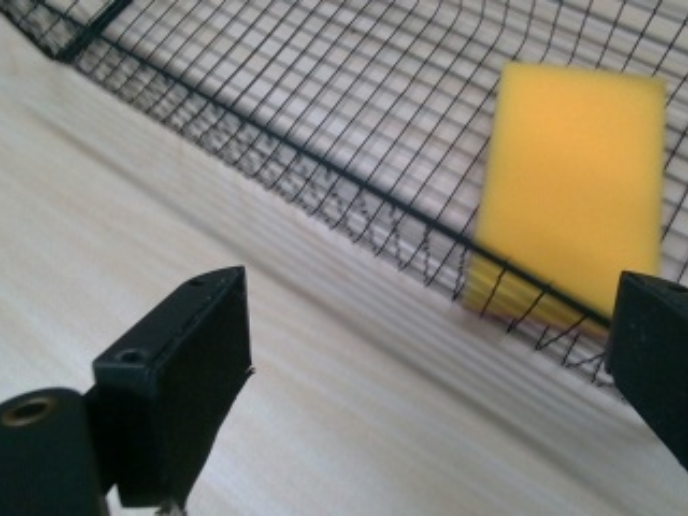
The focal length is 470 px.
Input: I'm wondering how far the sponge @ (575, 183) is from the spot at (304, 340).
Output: Roughly 13.2 cm
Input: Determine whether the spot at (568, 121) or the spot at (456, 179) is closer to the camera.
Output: The spot at (568, 121)
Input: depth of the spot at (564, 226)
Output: Roughly 17.5 cm
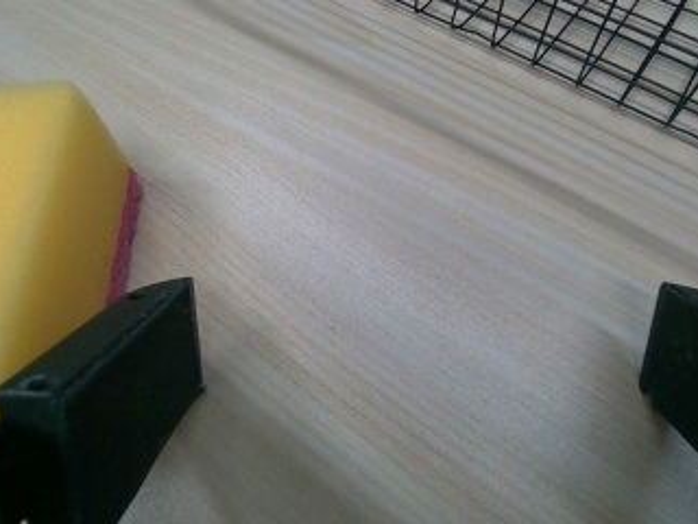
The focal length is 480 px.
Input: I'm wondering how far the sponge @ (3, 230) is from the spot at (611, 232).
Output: Roughly 12.3 cm
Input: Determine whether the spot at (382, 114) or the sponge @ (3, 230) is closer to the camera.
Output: The sponge @ (3, 230)
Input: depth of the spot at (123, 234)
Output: Roughly 11.1 cm
